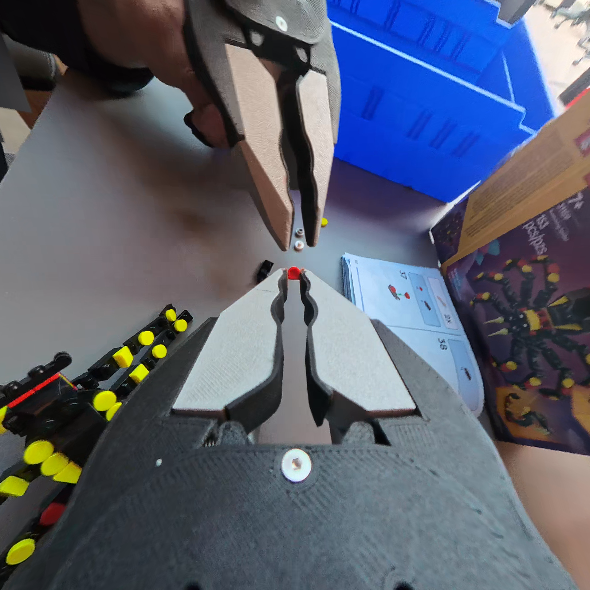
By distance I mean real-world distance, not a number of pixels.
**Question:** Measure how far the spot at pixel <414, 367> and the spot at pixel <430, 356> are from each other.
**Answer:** About 14 centimeters, straight-line.

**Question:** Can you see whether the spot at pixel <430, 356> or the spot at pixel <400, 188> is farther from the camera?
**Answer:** Probably the spot at pixel <400, 188>.

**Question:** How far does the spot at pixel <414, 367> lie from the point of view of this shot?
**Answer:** The depth is 8 centimeters.

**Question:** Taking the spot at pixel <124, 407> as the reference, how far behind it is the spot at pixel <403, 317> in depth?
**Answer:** My estimate is 14 centimeters.

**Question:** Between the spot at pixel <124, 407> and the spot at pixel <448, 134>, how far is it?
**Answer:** It comes to 30 centimeters.

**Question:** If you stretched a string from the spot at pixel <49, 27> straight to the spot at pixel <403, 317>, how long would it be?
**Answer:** They're about 37 centimeters apart.

